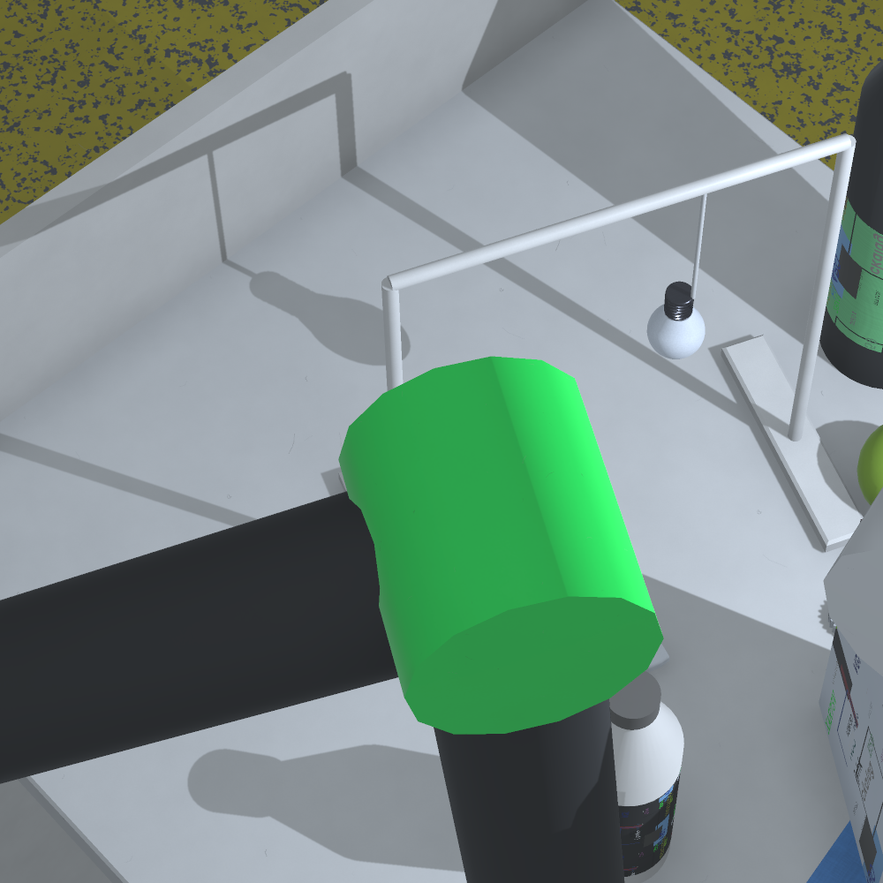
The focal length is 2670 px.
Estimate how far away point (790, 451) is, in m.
1.684
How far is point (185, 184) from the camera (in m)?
1.695
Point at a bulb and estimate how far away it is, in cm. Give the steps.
Location: (676, 324)
Endpoints: (647, 331), (698, 312)
Apparent size = √((698 − 647)² + (331 − 312)²) = 54 px
Physical size ≈ 3.2 cm
Depth = focal length × physical size / apparent size = 2670 × 3.2 / 54 = 158.2 cm
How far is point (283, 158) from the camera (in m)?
1.756
